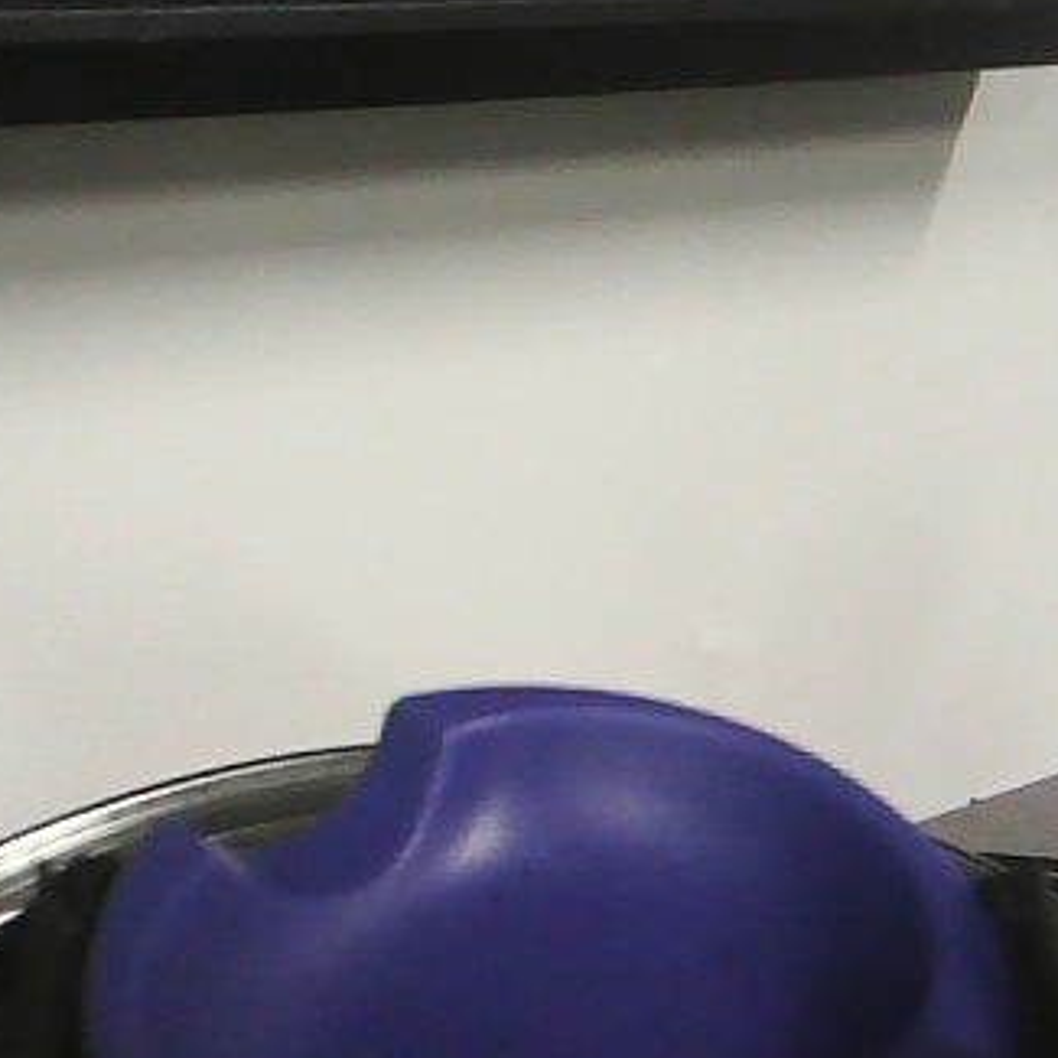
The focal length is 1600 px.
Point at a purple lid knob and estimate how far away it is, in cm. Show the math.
Location: (584, 1046)
Endpoints: (89, 1025), (1010, 1025)
Apparent span = 1010 - 89 = 921 px
Real span ~ 5.3 cm
Distance = focal length * real span / apparent span = 1600 * 5.3 / 921 = 9.2 cm
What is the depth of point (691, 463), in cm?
52.9
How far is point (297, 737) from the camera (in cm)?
48.6
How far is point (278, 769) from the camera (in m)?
0.208
